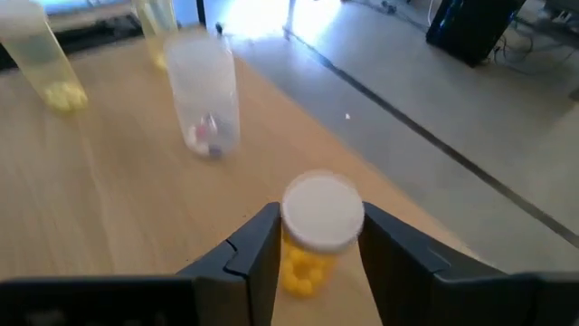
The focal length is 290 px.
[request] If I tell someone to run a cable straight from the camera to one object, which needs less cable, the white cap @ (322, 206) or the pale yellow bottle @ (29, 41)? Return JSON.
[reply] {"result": "the white cap"}
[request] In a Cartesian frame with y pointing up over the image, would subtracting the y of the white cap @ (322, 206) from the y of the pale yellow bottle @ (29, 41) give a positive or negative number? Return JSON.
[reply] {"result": "positive"}
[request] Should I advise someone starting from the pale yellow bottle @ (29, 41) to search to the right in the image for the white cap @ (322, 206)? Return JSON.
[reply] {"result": "yes"}
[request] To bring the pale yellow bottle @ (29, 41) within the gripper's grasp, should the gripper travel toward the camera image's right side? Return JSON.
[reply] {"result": "no"}
